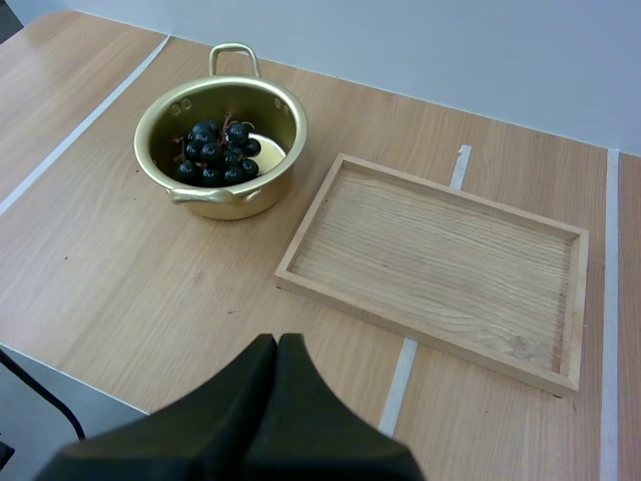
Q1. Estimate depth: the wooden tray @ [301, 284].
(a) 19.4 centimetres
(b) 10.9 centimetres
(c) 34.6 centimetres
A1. (c)

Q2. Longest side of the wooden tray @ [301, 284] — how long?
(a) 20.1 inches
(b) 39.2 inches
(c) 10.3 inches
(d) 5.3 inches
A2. (c)

